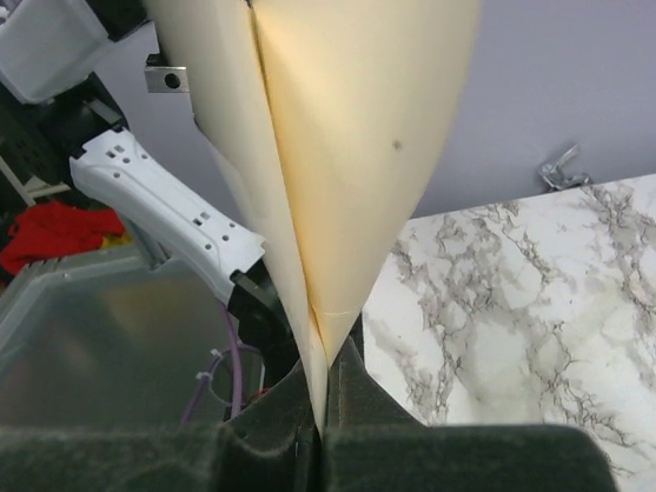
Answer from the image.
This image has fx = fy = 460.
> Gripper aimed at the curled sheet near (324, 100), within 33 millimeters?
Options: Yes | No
No
